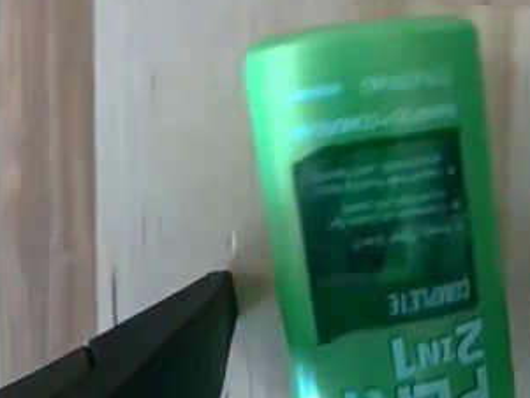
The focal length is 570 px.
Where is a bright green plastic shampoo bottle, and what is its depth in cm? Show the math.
Pixel: (381, 252)
Edge pixels: (276, 288), (498, 264)
Size in the image = √((498 - 276)² + (288 - 264)²) = 223 px
Physical size ≈ 3.2 cm
Depth = focal length × physical size / size in the image = 570 × 3.2 / 223 = 8.2 cm
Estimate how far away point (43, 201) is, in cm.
9.3
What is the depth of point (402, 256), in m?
0.078
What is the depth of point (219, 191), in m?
0.096
